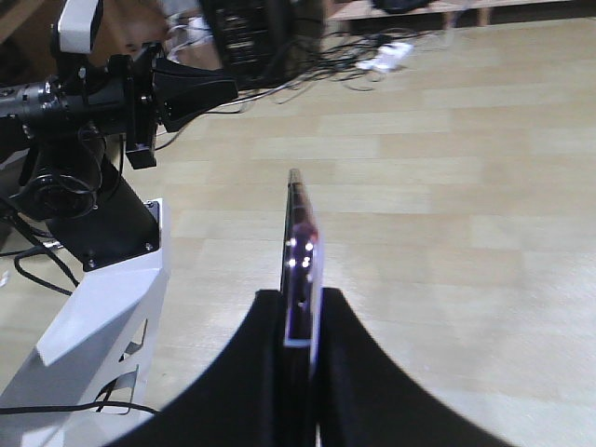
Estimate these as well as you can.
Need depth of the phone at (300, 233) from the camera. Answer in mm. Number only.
108
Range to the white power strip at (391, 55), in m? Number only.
1.968
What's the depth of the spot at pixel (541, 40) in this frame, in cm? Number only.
186.2
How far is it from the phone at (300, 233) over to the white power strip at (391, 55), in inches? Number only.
79.3
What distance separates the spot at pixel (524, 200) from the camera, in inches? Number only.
55.1
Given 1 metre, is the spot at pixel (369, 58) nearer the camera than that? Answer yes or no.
no
